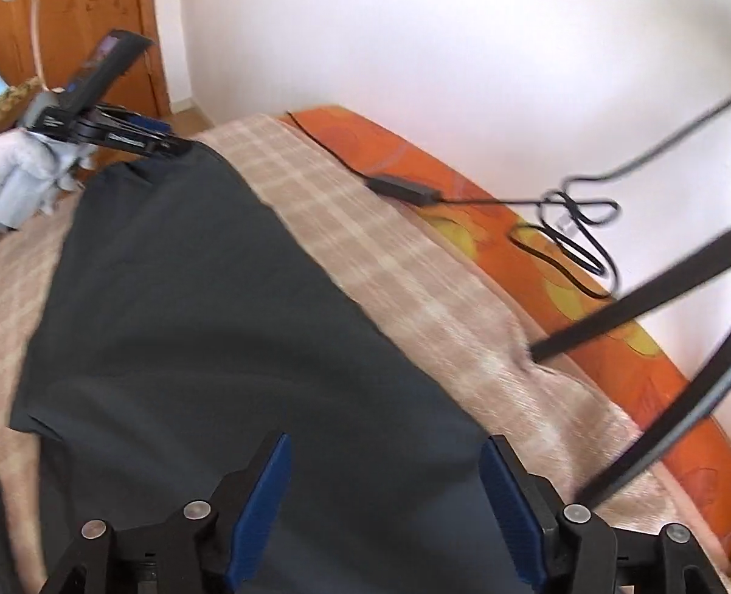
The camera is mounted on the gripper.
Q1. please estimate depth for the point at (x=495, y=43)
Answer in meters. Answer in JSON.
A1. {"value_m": 0.216}

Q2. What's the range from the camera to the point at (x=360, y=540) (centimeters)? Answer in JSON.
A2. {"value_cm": 13.0}

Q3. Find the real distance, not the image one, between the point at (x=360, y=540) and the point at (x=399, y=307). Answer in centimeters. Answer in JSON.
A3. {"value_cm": 13.3}

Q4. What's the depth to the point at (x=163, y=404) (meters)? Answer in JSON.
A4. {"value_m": 0.161}

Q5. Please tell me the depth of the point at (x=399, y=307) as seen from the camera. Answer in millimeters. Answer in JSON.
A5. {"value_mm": 222}

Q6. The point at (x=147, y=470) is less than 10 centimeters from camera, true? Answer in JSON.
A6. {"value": false}

